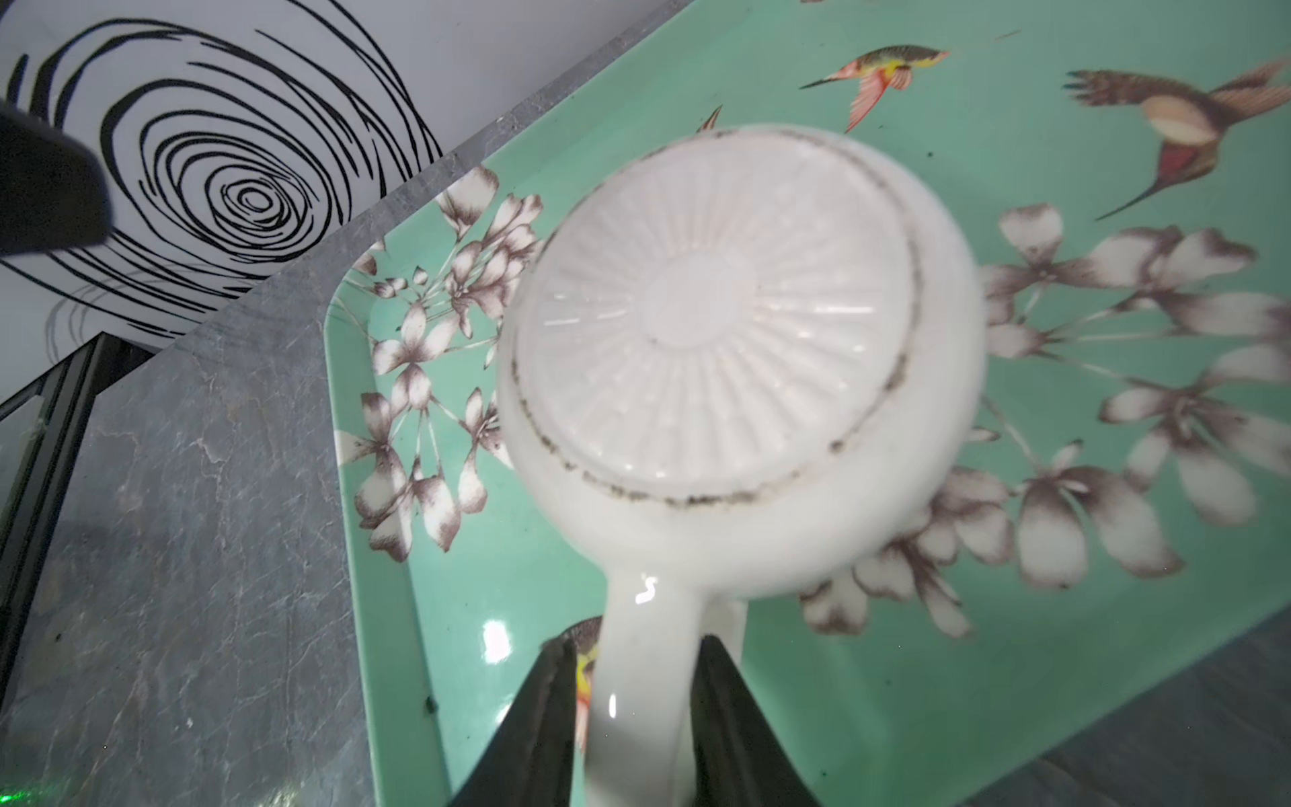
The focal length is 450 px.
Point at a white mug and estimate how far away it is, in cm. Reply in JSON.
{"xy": [741, 374], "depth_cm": 8.4}
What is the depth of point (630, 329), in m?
0.10
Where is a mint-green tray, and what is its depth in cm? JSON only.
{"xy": [1140, 326], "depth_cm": 13.2}
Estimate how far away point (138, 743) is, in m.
0.20
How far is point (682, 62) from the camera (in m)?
0.26
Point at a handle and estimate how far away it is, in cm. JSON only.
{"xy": [647, 643], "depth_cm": 7.8}
